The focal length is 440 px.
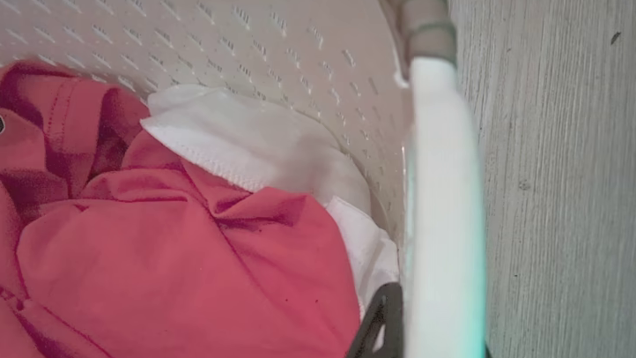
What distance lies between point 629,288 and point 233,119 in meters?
0.203

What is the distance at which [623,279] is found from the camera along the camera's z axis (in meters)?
0.189

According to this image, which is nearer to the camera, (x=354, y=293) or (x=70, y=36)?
(x=354, y=293)

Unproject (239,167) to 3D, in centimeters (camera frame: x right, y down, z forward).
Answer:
(-3.1, -0.4, 18.8)

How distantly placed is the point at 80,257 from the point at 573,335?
0.732 feet

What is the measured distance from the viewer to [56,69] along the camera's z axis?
0.700ft

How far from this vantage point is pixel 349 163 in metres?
0.190

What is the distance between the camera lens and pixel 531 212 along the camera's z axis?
8.28 inches

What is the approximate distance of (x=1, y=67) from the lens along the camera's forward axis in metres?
0.212

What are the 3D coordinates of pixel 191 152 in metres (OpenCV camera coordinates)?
(-0.049, -0.010, 0.190)

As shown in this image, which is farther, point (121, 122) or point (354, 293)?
point (121, 122)

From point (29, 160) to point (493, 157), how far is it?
0.213 meters

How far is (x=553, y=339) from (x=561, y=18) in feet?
0.573

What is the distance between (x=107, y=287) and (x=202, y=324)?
42 mm

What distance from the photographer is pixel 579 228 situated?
20.1cm

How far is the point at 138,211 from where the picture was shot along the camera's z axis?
0.194 meters

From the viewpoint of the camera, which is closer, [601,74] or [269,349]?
[269,349]

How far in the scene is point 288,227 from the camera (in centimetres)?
18.5

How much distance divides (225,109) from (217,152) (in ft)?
0.061

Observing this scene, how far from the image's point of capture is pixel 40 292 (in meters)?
0.192

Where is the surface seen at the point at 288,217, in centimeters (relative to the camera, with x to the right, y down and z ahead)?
(-1.2, 1.6, 18.7)
